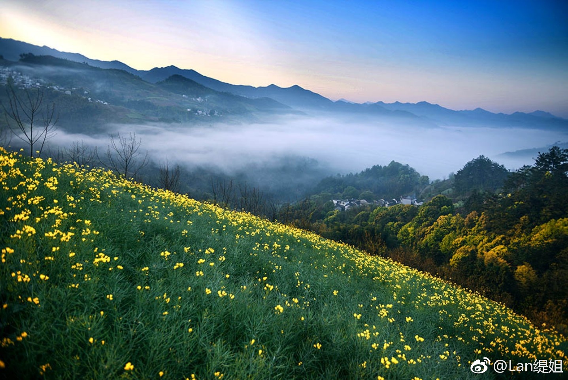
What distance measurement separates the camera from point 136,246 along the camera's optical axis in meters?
4.96

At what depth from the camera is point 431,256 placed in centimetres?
5003

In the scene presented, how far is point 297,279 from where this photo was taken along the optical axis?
20.3ft

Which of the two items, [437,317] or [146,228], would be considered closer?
[146,228]

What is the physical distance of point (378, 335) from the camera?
412cm

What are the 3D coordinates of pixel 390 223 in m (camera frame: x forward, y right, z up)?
(68.00, 29.73, -9.34)

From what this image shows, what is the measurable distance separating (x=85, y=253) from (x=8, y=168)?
4.38 metres

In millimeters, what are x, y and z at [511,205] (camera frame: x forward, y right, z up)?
(48281, 45128, -3100)

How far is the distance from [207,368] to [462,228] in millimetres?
64203

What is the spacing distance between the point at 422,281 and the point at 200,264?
11.2 meters

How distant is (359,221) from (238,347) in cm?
8107

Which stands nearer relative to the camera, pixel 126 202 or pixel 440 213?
pixel 126 202

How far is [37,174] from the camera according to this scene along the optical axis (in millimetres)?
5699

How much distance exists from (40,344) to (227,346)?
1.80 metres

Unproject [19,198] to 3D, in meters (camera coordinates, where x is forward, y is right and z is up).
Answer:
(4.61, -5.02, -0.15)

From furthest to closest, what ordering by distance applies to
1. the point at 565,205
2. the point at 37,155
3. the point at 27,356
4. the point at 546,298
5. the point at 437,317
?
the point at 565,205
the point at 546,298
the point at 37,155
the point at 437,317
the point at 27,356

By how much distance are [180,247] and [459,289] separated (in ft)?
50.4

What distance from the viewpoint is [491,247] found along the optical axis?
42719mm

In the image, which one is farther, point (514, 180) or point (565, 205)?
point (514, 180)

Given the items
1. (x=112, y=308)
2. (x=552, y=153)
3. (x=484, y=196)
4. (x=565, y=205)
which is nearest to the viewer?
(x=112, y=308)

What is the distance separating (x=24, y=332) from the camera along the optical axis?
2168 millimetres

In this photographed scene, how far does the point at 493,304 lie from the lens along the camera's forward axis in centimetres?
1240

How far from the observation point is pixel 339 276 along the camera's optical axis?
7.62m
